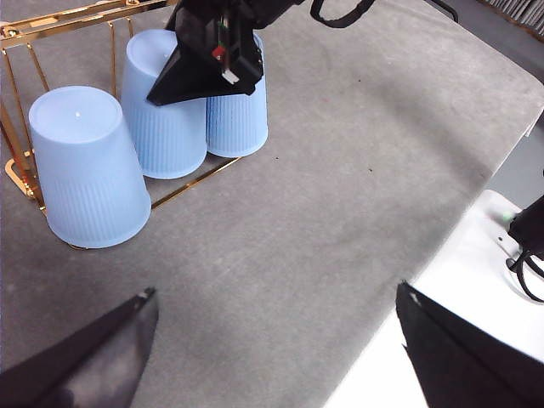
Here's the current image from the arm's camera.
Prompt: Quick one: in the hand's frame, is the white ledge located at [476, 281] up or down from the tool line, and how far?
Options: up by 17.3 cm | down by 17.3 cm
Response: down by 17.3 cm

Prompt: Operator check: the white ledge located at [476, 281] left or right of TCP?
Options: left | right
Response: right

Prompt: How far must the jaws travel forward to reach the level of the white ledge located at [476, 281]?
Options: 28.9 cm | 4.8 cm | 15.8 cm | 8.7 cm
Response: 28.9 cm

